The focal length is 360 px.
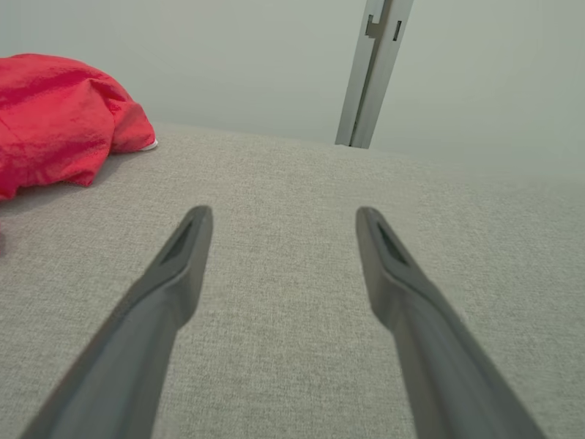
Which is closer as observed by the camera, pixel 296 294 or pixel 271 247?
pixel 296 294

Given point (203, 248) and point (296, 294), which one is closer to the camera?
point (203, 248)

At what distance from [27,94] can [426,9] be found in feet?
2.11

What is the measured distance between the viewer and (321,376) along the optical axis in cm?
20.1

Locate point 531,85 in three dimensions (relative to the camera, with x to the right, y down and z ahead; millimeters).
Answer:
(480, -269, 707)

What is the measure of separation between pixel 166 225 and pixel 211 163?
11.0 cm

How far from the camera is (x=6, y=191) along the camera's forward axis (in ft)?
0.82

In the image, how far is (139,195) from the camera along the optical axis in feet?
0.98

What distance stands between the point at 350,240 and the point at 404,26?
535 millimetres

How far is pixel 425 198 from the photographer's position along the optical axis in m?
0.36

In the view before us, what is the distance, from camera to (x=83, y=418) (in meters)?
0.06

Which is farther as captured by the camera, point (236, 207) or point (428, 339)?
point (236, 207)

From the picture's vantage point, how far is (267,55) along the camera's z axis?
25.88 inches

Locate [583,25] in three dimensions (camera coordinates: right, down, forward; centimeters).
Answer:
(54.2, -36.0, 64.1)

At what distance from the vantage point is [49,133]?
259mm

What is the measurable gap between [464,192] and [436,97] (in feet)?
1.34

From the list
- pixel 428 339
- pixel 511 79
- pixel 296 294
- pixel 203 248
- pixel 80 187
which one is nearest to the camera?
pixel 428 339

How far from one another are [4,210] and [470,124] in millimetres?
803

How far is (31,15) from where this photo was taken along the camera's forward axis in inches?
23.44

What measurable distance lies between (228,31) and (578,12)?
641mm

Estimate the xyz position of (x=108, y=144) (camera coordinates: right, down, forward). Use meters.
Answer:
(-0.165, -0.068, 0.307)

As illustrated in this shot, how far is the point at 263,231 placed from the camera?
284 millimetres

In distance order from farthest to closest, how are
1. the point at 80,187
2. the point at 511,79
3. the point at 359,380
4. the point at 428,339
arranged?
1. the point at 511,79
2. the point at 80,187
3. the point at 359,380
4. the point at 428,339
